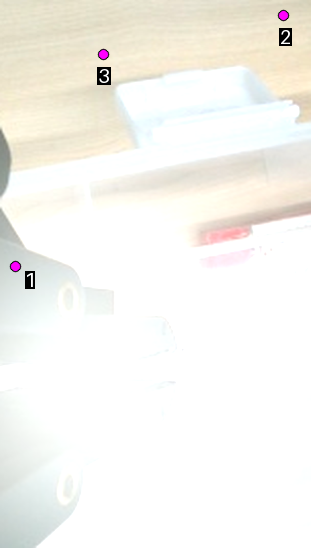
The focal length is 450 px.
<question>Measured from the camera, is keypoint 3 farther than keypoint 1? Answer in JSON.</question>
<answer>{"answer": true}</answer>
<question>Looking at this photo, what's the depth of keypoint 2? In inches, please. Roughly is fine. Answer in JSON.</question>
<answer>{"answer_in": 11}</answer>
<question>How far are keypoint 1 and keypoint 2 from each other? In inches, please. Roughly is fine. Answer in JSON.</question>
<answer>{"answer_in": 11}</answer>
